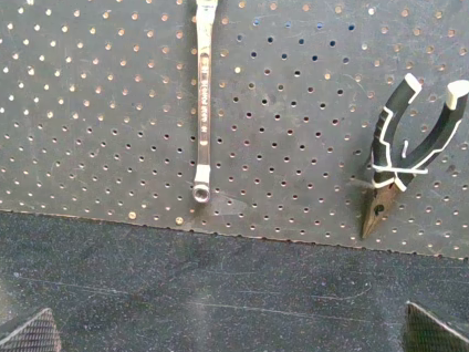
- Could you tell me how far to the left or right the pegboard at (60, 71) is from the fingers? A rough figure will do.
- 17 centimetres left, roughly.
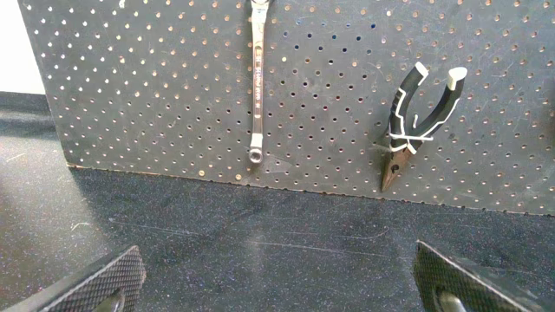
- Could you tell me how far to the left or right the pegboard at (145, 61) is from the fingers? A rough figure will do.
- 17 centimetres left, roughly.
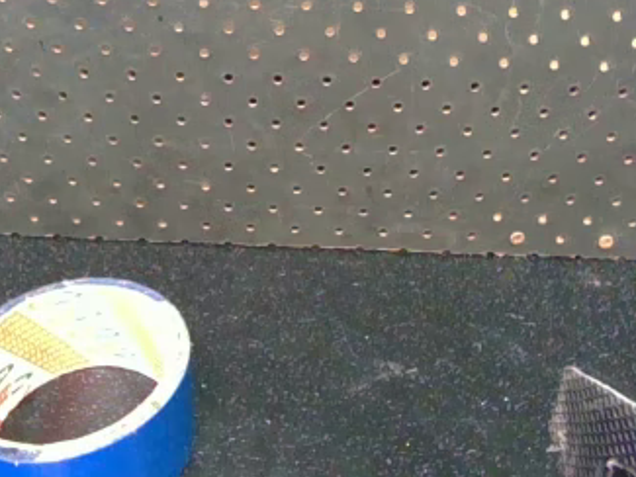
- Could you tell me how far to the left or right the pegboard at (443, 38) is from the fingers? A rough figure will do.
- 9 centimetres right, roughly.
